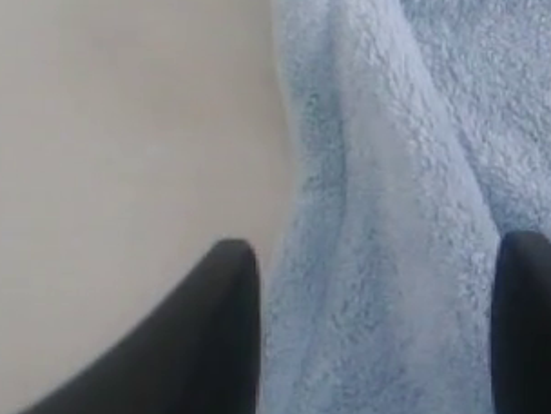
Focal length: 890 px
more remote of the surface at (x=183, y=364) and the surface at (x=448, y=269): the surface at (x=448, y=269)
the surface at (x=472, y=335) camera distance: 10 inches
the surface at (x=183, y=364) → the surface at (x=44, y=273) length: 9 inches
the surface at (x=486, y=120) distance from lens: 11 inches
the surface at (x=35, y=378) camera range: 11 inches
measured depth of the surface at (x=272, y=124): 12 inches
the surface at (x=44, y=273) camera range: 12 inches
